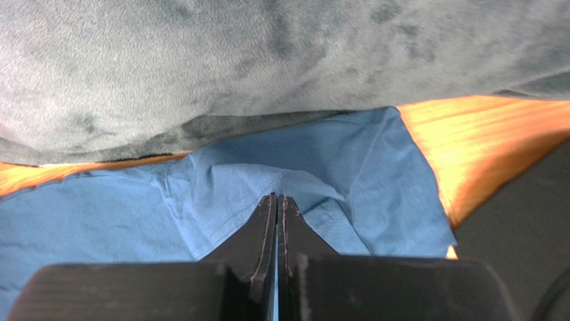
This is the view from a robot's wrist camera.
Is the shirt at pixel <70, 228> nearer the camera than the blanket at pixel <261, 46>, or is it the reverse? The blanket
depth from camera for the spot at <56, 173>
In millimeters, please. 350 millimeters
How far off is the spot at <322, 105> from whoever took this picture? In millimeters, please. 273 millimeters
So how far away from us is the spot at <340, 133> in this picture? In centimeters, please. 27.8 centimeters
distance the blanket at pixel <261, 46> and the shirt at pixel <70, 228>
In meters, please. 0.302 meters
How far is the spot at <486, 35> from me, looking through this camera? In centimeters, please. 18.5 centimeters
